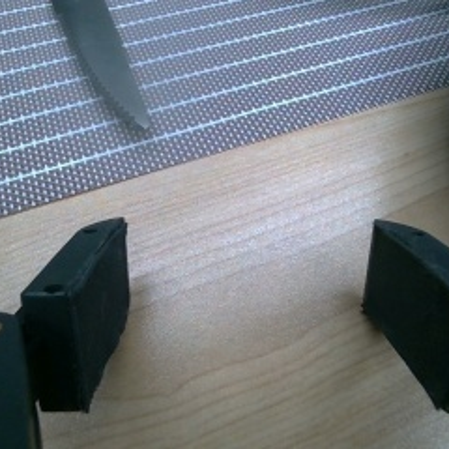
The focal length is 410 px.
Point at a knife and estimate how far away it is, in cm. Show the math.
Pixel: (111, 57)
Edge pixels: (86, 70), (126, 53)
Size in the image = √((126 - 86)² + (70 - 53)²) = 43 px
True size ≈ 1.6 cm
Depth = focal length × true size / size in the image = 410 × 1.6 / 43 = 15.3 cm
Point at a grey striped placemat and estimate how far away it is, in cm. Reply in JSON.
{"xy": [255, 70], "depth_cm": 15.1}
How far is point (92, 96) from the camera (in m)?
0.143
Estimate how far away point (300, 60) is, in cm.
15.4
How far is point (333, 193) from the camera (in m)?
0.124
